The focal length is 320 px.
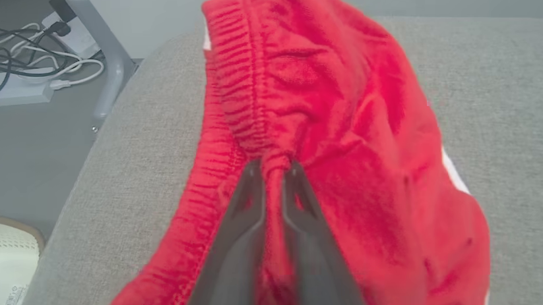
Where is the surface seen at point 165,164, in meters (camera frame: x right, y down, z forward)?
(-0.074, 0.008, 0.229)

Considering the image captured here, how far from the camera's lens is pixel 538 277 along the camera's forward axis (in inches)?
5.90

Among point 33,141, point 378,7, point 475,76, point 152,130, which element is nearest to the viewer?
point 475,76

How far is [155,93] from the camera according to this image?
0.28m

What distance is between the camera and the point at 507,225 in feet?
0.54

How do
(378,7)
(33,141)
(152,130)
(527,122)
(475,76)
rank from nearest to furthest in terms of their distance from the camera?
(527,122)
(475,76)
(152,130)
(378,7)
(33,141)

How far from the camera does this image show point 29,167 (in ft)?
2.51

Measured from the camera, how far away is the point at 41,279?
211 mm

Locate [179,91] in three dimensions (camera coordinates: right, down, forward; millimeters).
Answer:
(-76, -50, 269)

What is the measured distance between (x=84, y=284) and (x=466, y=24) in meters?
0.33

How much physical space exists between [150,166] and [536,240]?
0.23m

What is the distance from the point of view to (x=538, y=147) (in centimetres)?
18.3

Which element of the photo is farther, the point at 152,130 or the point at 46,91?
the point at 46,91

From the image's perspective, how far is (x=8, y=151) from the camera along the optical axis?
80.2cm

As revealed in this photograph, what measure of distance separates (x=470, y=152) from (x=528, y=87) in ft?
0.23

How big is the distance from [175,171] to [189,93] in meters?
0.07

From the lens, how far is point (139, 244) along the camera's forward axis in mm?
200

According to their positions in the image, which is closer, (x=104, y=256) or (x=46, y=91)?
(x=104, y=256)

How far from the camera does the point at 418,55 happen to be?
23.8 cm

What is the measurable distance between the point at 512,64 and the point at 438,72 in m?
0.05

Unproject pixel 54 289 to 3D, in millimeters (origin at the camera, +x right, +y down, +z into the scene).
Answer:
(-136, 86, 204)

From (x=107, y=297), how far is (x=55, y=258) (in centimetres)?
5.8

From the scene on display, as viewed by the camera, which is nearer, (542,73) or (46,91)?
(542,73)
